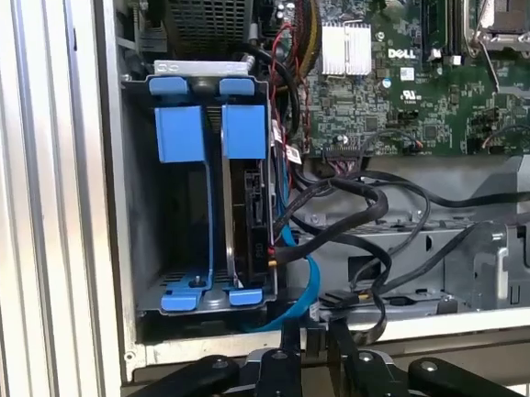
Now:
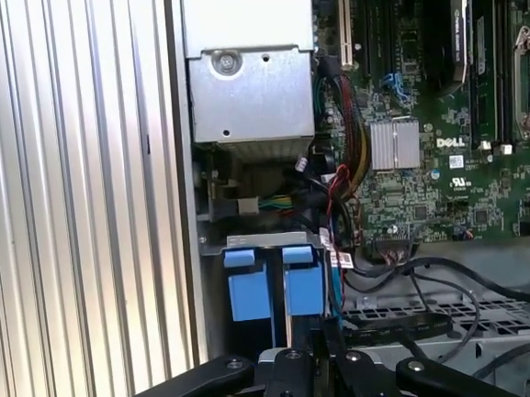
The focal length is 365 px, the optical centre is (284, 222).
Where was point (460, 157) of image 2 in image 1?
[411, 69]
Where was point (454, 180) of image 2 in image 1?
[404, 92]
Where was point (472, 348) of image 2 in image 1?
[423, 241]
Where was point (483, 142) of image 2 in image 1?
[433, 51]
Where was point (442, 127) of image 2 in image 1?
[393, 38]
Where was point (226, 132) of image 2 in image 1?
out of view
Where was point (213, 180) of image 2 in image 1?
[141, 10]
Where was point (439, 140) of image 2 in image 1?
[390, 51]
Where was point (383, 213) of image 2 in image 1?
[333, 122]
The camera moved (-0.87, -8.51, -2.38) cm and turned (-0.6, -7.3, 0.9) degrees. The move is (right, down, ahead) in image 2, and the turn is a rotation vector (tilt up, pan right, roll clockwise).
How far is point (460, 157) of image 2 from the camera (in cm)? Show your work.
Same point in image 1: (411, 69)
Lens distortion: small
Corrected for the turn = (411, 69) rotated by (0.6, 7.3, -0.9) degrees = (464, 53)
Shift in y = 53 - 157 = -104 px
Pixels from centre = 53 - 222 = -169 px
Depth = (focal length × move down - pixels from centre × move ahead) / shift = (365 × (-8.51) - (-169) × (-2.38)) / (-104) = (-3106.15 - 402.22) / (-104) = -3508.37 / (-104) = 33.7 cm
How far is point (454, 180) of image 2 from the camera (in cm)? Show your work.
Same point in image 1: (404, 92)
Lens distortion: small
Corrected for the turn = (404, 92) rotated by (0.6, 7.3, -0.9) degrees = (456, 78)
Shift in y = 78 - 180 = -102 px
Pixels from centre = 78 - 222 = -144 px
Depth = (focal length × move down - pixels from centre × move ahead) / shift = (365 × (-8.51) - (-144) × (-2.38)) / (-102) = (-3106.15 - 342.72) / (-102) = -3448.87 / (-102) = 33.8 cm
